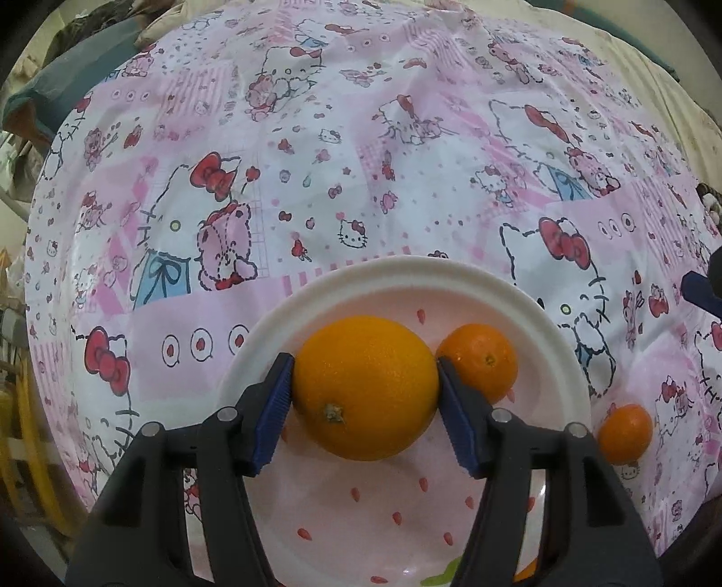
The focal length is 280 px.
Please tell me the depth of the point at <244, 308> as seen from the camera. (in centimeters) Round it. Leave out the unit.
15
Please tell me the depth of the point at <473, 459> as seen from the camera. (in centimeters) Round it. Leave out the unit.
6
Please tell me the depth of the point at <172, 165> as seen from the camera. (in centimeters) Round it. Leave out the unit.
19
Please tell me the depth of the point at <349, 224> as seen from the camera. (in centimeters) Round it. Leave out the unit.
16
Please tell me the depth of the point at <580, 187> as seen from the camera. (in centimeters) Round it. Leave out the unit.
18
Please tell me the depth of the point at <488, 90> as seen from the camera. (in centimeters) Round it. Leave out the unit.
23
